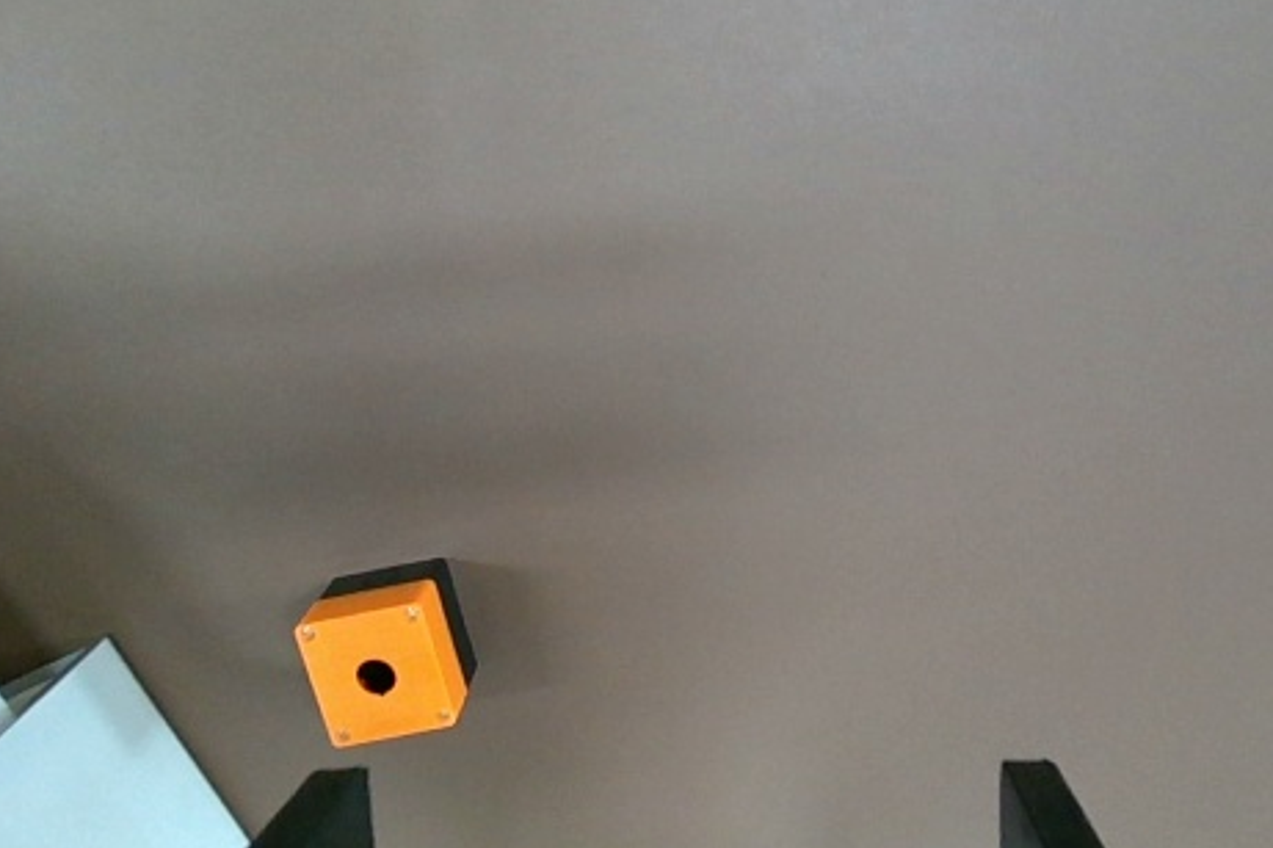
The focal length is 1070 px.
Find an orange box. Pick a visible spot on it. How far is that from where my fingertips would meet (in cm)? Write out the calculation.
Where the fingertips would meet: at (687, 780), depth ≈ 16.4 cm
Orange box: at (385, 647), depth ≈ 58.9 cm
Forward = object depth - fingertip depth = 58.9 - 16.4 = 42.5 cm
Right of the fingertips ≈ -19.5 cm
Down from the fingertips ≈ 8.2 cm
Straight-line distance = √(forward² + right² + down²) = √(42.5² + (-19.5)² + 8.2²) = 47.5 cm
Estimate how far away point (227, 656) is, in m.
0.66
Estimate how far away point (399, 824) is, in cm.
69.4
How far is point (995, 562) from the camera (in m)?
0.66
